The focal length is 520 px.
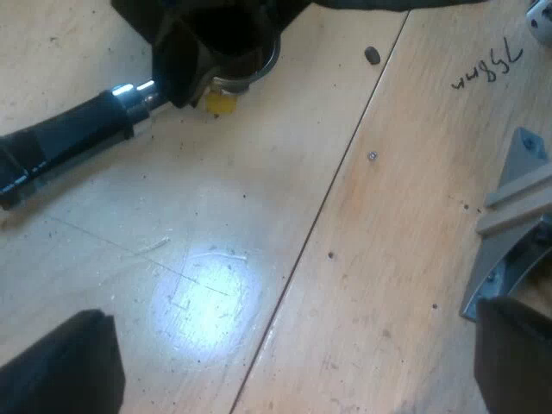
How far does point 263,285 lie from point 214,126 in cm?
9.9

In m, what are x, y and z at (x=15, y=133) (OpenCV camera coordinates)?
(-0.133, -0.043, 0.261)

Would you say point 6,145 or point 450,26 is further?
point 450,26

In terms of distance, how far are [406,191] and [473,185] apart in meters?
0.048

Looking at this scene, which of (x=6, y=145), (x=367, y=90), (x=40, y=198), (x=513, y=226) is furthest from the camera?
(x=367, y=90)

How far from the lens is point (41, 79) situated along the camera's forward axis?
0.296m

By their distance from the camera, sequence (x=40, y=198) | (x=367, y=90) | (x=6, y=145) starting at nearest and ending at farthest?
(x=6, y=145) → (x=40, y=198) → (x=367, y=90)

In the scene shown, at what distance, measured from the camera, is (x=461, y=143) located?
13.83 inches

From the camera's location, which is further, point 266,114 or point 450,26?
point 450,26

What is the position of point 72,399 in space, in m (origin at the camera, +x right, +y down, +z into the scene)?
(-0.039, 0.033, 0.097)

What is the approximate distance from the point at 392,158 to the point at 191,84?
0.143m

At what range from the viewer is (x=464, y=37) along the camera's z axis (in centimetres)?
37.4

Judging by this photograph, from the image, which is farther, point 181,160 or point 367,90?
point 367,90

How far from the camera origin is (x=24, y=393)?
82mm

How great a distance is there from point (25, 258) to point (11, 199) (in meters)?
0.031

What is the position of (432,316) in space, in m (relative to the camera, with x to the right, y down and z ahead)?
(0.090, 0.058, 0.315)

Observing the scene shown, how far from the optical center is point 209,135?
1.019 ft

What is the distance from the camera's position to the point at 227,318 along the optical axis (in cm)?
28.6

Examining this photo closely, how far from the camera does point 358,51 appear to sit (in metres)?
0.350

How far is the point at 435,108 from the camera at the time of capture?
353mm

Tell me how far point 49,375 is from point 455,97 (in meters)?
0.331

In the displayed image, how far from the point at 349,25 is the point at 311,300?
188mm

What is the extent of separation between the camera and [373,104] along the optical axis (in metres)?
0.343
